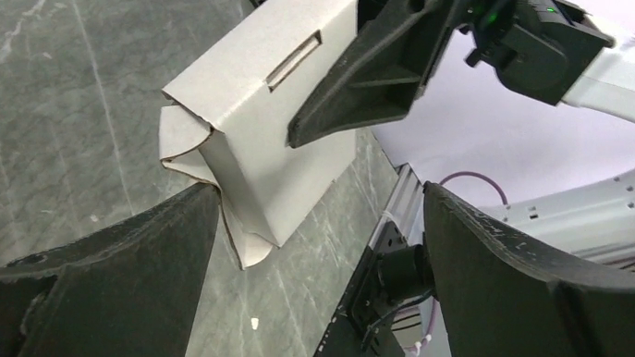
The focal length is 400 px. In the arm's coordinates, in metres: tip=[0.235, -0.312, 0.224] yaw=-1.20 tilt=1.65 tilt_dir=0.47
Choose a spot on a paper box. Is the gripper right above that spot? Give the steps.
Paper box: at (239, 92)
Spot straight below the gripper: (67, 323)
Gap right in the picture ≈ -0.044 m (measured in the arm's xy plane; from this camera angle, the point appears right of the landing spot)
Gap up in the picture ≈ 0.010 m
Picture right, in the arm's axes = (cos(yaw), sin(yaw)) = (cos(-1.20), sin(-1.20)) = (0.362, -0.932)
Picture up, in the arm's axes = (-sin(yaw), cos(yaw)) = (0.932, 0.362)
Move = gap right * picture right + gap up * picture up = -0.044 * (0.362, -0.932) + 0.010 * (0.932, 0.362) = (-0.007, 0.045) m
Goal = tip + move = (0.235, -0.312) + (-0.007, 0.045) = (0.228, -0.267) m
Distance to move = sqrt((-0.007)^2 + 0.045^2) = 0.046 m
Lined up (within 0.02 m)? 0.046 >= 0.02, so no
